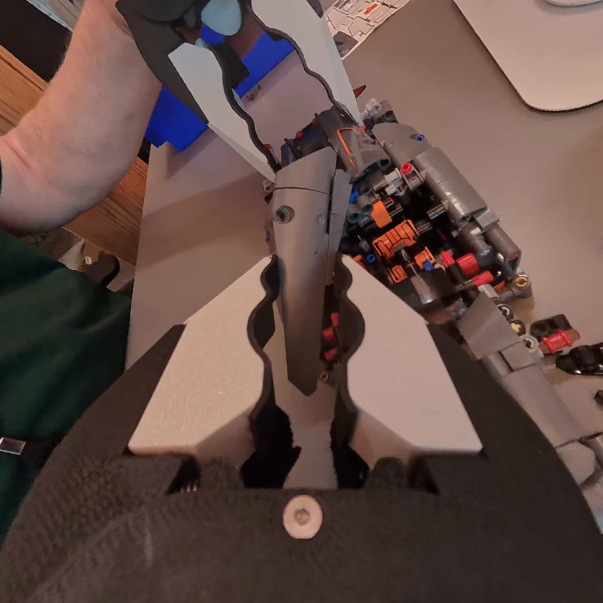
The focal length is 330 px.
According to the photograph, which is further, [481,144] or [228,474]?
[481,144]

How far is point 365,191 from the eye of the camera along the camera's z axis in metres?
0.179

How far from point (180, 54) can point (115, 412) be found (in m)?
0.209

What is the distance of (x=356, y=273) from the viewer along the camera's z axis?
11.6cm

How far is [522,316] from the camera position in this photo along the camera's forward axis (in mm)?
159

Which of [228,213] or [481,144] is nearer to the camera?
[481,144]

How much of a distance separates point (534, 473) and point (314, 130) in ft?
0.706

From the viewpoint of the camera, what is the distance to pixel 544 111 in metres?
0.197

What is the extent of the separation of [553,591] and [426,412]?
0.031m

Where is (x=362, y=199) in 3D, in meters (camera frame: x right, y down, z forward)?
(0.033, -0.056, 0.175)

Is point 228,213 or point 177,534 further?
point 228,213

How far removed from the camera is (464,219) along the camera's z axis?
152 mm

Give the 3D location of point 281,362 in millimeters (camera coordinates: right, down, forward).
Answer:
(-13, 42, 231)

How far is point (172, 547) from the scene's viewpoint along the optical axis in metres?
0.048

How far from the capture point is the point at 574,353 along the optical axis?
0.138 m

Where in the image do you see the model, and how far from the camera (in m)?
(424, 228), 0.167 m

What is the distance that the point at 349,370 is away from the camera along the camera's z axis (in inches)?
3.13

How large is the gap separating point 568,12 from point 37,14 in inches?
59.73
